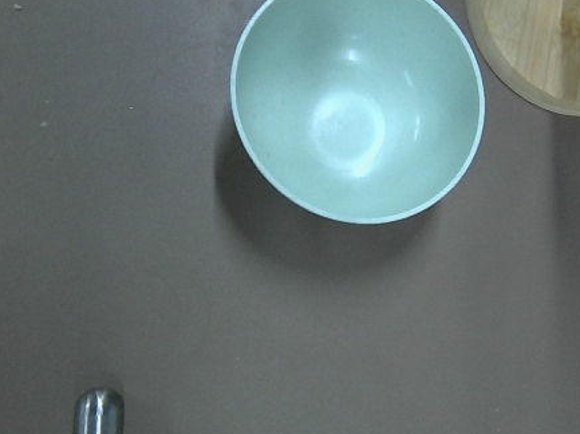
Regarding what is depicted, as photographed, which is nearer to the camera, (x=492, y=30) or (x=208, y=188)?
(x=208, y=188)

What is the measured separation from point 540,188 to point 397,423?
0.172 meters

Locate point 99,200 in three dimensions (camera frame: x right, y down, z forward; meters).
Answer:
(-0.104, -0.009, 0.350)

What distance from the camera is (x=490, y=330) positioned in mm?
365

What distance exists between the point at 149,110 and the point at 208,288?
106mm

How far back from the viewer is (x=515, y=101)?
0.391 meters

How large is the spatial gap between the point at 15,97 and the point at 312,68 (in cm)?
16.3

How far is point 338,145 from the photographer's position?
14.26 inches

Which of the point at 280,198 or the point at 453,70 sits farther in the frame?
the point at 280,198

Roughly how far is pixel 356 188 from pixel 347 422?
13.4 centimetres

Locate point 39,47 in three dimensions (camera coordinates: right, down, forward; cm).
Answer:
(-13.7, -9.3, 35.8)

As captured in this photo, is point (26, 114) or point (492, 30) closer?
point (26, 114)

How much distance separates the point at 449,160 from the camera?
13.06 inches

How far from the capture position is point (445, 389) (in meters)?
0.357

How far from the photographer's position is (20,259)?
1.117ft

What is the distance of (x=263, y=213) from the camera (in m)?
0.359

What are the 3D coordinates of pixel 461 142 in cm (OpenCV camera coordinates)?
(9.2, -4.0, 33.0)

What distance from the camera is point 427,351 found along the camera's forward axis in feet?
1.177

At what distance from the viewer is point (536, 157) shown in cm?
38.6

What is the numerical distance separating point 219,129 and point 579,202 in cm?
23.1

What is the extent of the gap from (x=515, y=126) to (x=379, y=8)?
118 mm
